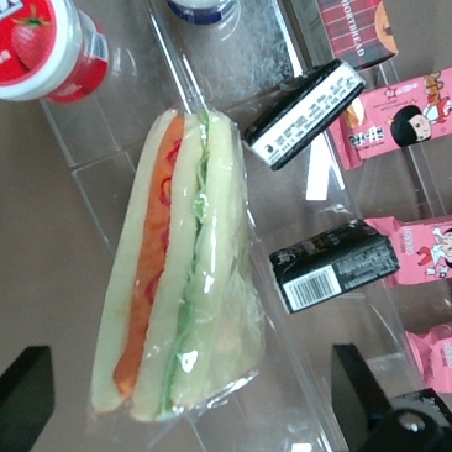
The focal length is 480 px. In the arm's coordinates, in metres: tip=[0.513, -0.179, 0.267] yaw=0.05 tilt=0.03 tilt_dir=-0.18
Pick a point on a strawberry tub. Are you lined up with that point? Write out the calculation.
Strawberry tub: at (11, 31)
Where the gripper would land: (200, 304)
Offset right in the image ≈ -0.068 m
Offset up in the image ≈ 0.109 m
Image right, in the arm's axes = (cos(yaw), sin(yaw)) = (cos(0.05), sin(0.05)) = (0.999, 0.050)
Image up, in the arm's axes = (-sin(yaw), cos(yaw)) = (-0.050, 0.999)
Move = offset right × image right + offset up × image up = -0.068 × (0.999, 0.050) + 0.109 × (-0.050, 0.999) = (-0.073, 0.105) m
Goal = tip + move = (0.513, -0.179) + (-0.073, 0.105) = (0.440, -0.074) m
Distance to move = √((-0.073)² + 0.105²) = 0.128 m
Lined up (within 0.02 m)? 0.128 ≥ 0.02, so no
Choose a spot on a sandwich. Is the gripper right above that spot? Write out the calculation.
Sandwich: at (184, 271)
Where the gripper would land: (200, 304)
Offset right in the image ≈ -0.006 m
Offset up in the image ≈ 0.010 m
Image right, in the arm's axes = (cos(yaw), sin(yaw)) = (cos(0.05), sin(0.05)) = (0.999, 0.050)
Image up, in the arm's axes = (-sin(yaw), cos(yaw)) = (-0.050, 0.999)
Move = offset right × image right + offset up × image up = -0.006 × (0.999, 0.050) + 0.010 × (-0.050, 0.999) = (-0.006, 0.010) m
Goal = tip + move = (0.513, -0.179) + (-0.006, 0.010) = (0.507, -0.169) m
Distance to move = √((-0.006)² + 0.010²) = 0.012 m
Lined up (within 0.02 m)? 0.012 < 0.02, so yes
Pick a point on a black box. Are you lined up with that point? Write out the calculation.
Black box: at (334, 269)
Where the gripper would land: (200, 304)
Offset right in the image ≈ 0.077 m
Offset up in the image ≈ -0.017 m, ignoring height (the point only appears above the landing spot because of the viewpoint)
Image right, in the arm's axes = (cos(yaw), sin(yaw)) = (cos(0.05), sin(0.05)) = (0.999, 0.050)
Image up, in the arm's axes = (-sin(yaw), cos(yaw)) = (-0.050, 0.999)
Move = offset right × image right + offset up × image up = 0.077 × (0.999, 0.050) + (-0.017) × (-0.050, 0.999) = (0.078, -0.013) m
Goal = tip + move = (0.513, -0.179) + (0.078, -0.013) = (0.591, -0.192) m
Distance to move = √(0.078² + (-0.013)²) = 0.079 m
Lined up (within 0.02 m)? 0.079 ≥ 0.02, so no
